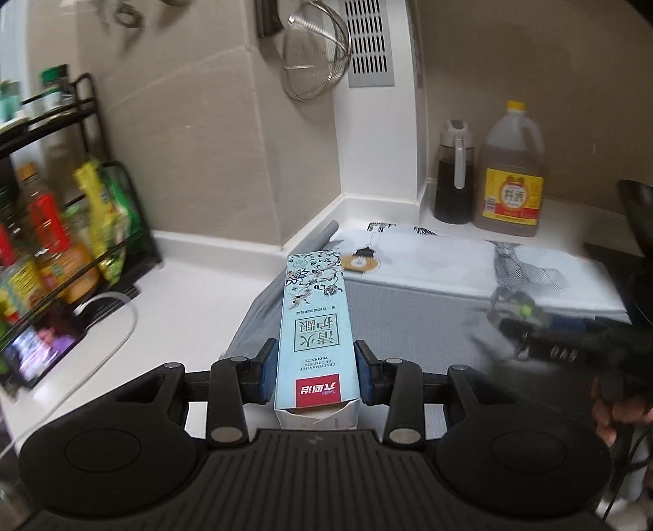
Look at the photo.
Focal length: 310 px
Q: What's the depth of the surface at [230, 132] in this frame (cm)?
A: 35.4 cm.
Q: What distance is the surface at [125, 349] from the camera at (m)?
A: 0.363 m.
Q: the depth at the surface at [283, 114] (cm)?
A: 36.8 cm.
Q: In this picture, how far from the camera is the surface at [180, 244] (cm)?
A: 51.0 cm.
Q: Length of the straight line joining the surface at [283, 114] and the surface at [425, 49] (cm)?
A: 37.4 cm.
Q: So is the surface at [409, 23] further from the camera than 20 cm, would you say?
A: Yes.
